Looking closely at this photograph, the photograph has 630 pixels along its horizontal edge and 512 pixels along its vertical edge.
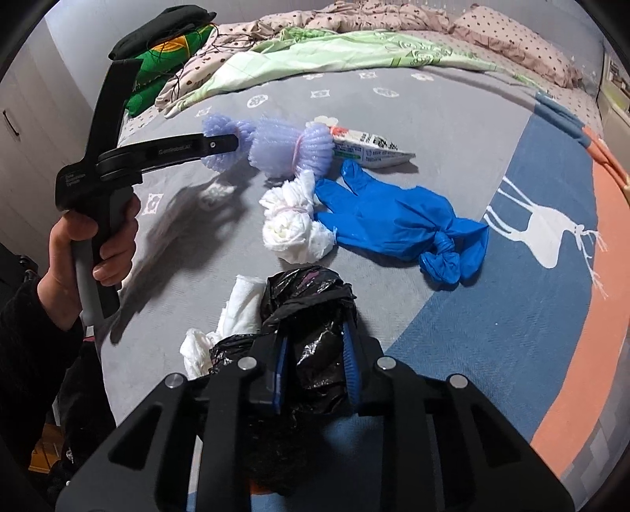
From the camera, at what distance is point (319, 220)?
0.610 ft

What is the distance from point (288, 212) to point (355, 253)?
5.6cm

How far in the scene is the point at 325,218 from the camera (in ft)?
0.601

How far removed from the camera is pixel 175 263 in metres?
0.198

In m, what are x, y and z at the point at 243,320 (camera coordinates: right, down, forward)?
(-0.038, 0.034, 0.121)

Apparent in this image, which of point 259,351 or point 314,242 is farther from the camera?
point 314,242

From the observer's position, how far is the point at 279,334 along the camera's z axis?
0.095 metres

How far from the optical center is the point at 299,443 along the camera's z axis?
3.63 inches

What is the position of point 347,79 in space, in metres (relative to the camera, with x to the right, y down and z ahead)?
(0.059, -0.336, 0.370)

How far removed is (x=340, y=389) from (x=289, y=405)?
2.4 centimetres

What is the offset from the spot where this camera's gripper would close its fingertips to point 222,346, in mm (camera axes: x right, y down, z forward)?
(-46, 7, -25)

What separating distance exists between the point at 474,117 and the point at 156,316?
447mm

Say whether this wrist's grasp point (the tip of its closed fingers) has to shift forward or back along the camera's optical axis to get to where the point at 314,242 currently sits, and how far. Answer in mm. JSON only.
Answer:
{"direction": "forward", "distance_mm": 31}

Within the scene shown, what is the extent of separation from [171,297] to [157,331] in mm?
32

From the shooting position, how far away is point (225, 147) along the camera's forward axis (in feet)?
0.675

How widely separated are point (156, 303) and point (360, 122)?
307mm

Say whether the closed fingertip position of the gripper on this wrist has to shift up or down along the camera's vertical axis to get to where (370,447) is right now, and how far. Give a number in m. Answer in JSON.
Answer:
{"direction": "down", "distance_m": 0.071}

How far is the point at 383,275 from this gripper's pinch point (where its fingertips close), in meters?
0.060

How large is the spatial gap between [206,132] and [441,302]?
253 mm

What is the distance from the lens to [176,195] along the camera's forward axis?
0.258 meters

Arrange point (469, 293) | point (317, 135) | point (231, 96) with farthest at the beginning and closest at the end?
point (231, 96) → point (317, 135) → point (469, 293)

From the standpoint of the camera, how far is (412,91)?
0.312m

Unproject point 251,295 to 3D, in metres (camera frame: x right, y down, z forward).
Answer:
(-0.034, 0.021, 0.124)

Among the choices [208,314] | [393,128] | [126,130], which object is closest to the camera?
[208,314]

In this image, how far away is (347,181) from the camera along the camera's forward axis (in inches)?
8.45

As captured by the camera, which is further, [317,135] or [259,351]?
[317,135]

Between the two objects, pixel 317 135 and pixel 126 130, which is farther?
pixel 126 130
